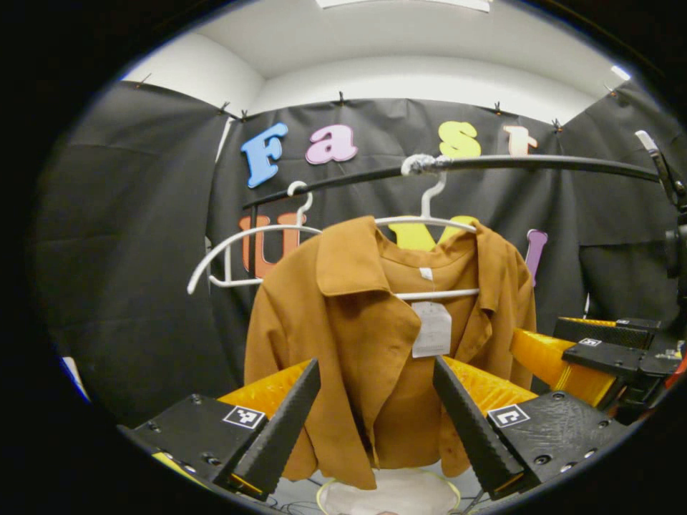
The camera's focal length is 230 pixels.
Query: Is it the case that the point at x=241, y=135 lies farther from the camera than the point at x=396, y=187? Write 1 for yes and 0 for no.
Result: 1
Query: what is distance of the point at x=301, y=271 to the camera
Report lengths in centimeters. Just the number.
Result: 22.6
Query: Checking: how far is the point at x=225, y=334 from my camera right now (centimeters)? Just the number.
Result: 88.2
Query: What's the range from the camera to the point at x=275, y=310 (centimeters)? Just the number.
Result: 22.4
